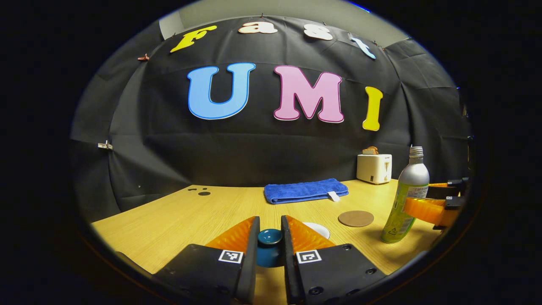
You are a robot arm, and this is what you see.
Question: The point at (246, 82) and the point at (239, 175): which of them is farther from the lens? Use a full sentence.
Answer: Between the point at (246, 82) and the point at (239, 175), the more distant from the lens is the point at (239, 175).

Question: The point at (248, 78) and the point at (348, 155): which of them is farther from the lens? Use a full sentence.
Answer: Between the point at (248, 78) and the point at (348, 155), the more distant from the lens is the point at (348, 155).

Question: distance from the point at (348, 155) to the point at (239, 175), in metres? No need to be exact. Use a full sentence.
Answer: The real-world distance between the point at (348, 155) and the point at (239, 175) is approximately 0.60 m.

Question: Tell me the distance from the camera to the point at (320, 177). Give it in metres. No need to be exact. Use a full sentence.
Answer: From the viewpoint of this photo, the point at (320, 177) is 0.69 m away.

Question: Give me the depth of the point at (370, 150). Give it in metres. No need to be exact. Use a full sentence.
Answer: The camera is separated from the point at (370, 150) by 0.60 m.

Question: At what distance from the camera does the point at (175, 184) appear, in metres? No need to be exact. Use a full sentence.
Answer: Measured from the camera, the point at (175, 184) is 0.59 m away.

